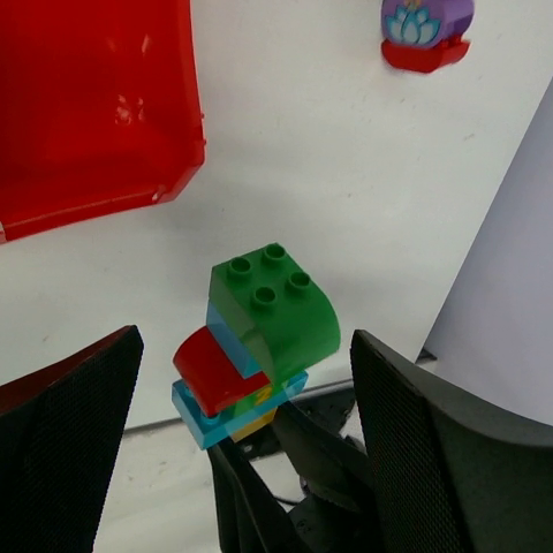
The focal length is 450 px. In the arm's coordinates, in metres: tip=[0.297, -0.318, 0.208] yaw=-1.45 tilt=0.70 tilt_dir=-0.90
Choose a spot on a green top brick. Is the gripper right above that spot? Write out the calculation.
Green top brick: pixel (274, 304)
Spot straight below the gripper: (96, 195)
Error right in the picture ≈ 0.017 m
Error up in the picture ≈ 0.002 m
Picture right, in the arm's axes = (cos(yaw), sin(yaw)) = (cos(-1.45), sin(-1.45)) = (0.121, -0.993)
Picture up, in the arm's axes = (-sin(yaw), cos(yaw)) = (0.993, 0.121)
Move = error right × picture right + error up × picture up = 0.017 × (0.121, -0.993) + 0.002 × (0.993, 0.121) = (0.004, -0.017) m
Target = tip + move = (0.297, -0.318) + (0.004, -0.017) = (0.301, -0.335) m
Length of the move = √(0.004² + (-0.017)²) = 0.017 m
Lined up (within 0.02 m)? 0.017 < 0.02, so yes
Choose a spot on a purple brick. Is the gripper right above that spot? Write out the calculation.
Purple brick: pixel (424, 21)
Spot straight below the gripper: (96, 195)
Error right in the picture ≈ 0.253 m
Error up in the picture ≈ 0.087 m
Picture right, in the arm's axes = (cos(yaw), sin(yaw)) = (cos(-1.45), sin(-1.45)) = (0.121, -0.993)
Picture up, in the arm's axes = (-sin(yaw), cos(yaw)) = (0.993, 0.121)
Move = error right × picture right + error up × picture up = 0.253 × (0.121, -0.993) + 0.087 × (0.993, 0.121) = (0.117, -0.241) m
Target = tip + move = (0.297, -0.318) + (0.117, -0.241) = (0.414, -0.559) m
Length of the move = √(0.117² + (-0.241)²) = 0.268 m
Lined up (within 0.02 m)? 0.268 ≥ 0.02, so no
